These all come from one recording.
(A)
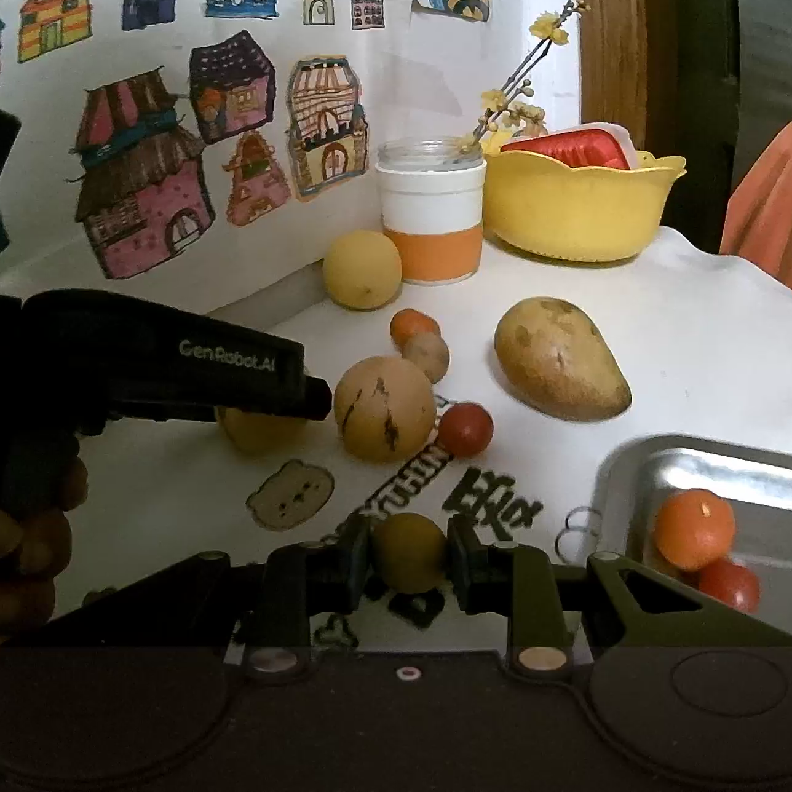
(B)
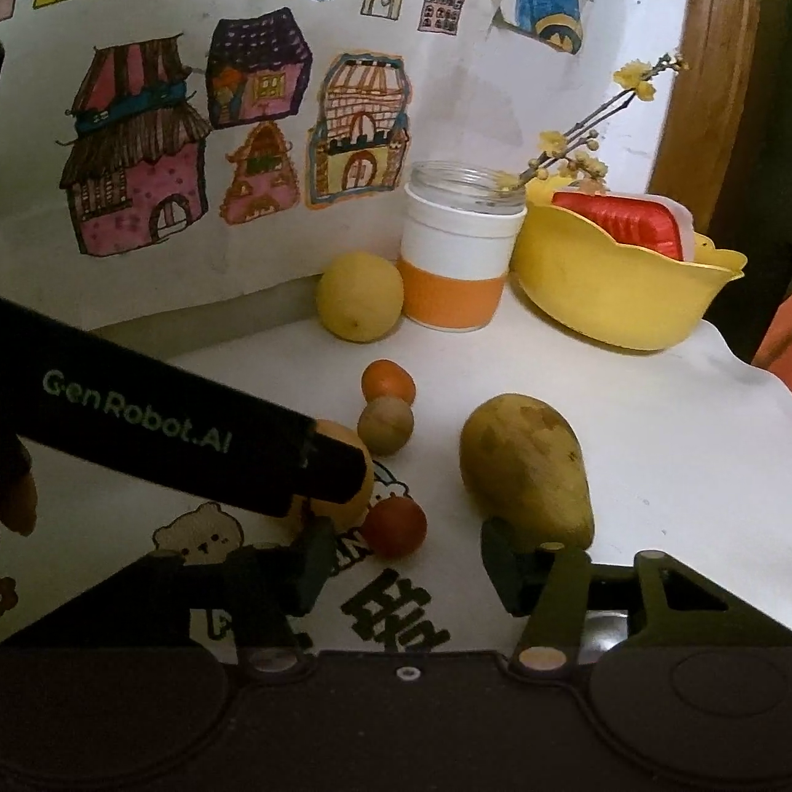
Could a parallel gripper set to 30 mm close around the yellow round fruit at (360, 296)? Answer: Nope
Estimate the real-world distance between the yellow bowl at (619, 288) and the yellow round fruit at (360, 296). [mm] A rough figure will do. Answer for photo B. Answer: 173 mm
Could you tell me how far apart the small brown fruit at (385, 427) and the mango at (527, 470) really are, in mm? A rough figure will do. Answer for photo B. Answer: 71 mm
